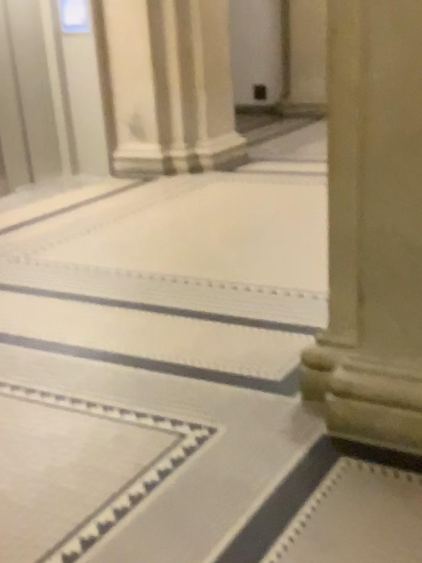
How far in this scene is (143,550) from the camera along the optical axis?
218cm

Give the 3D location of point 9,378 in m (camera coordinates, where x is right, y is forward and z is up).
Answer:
(-0.86, 3.36, -0.41)

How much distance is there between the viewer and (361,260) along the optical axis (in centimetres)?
265

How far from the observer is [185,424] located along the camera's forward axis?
9.47 feet

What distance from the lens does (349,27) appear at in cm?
254

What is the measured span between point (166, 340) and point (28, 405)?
0.77 meters

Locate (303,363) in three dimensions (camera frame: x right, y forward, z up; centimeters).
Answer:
(34, 293, -30)

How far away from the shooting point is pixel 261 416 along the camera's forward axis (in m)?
2.91

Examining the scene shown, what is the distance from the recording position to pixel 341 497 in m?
2.38

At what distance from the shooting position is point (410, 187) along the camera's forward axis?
8.03 ft

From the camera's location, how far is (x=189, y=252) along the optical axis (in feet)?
16.2

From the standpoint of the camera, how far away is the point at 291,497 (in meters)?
2.40

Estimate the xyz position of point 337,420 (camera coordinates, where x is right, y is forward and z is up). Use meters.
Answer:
(0.44, 2.71, -0.48)
